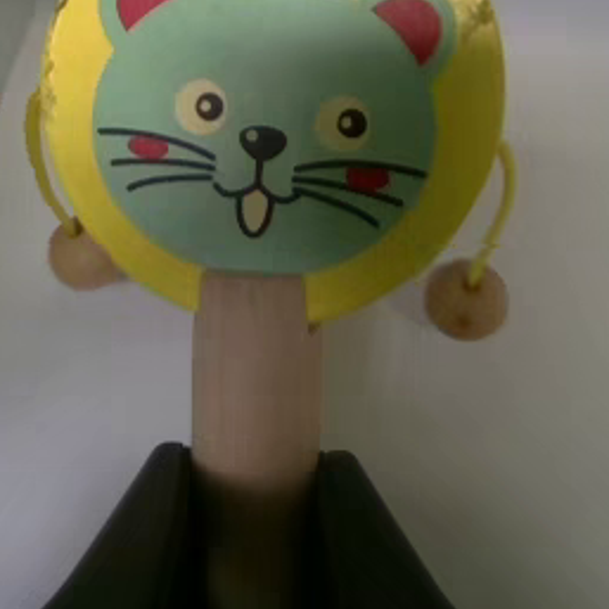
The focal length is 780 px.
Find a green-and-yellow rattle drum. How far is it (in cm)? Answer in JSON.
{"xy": [266, 110], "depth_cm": 7.7}
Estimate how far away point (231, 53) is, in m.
0.077
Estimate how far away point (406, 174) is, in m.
0.079
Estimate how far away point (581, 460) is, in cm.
12.1
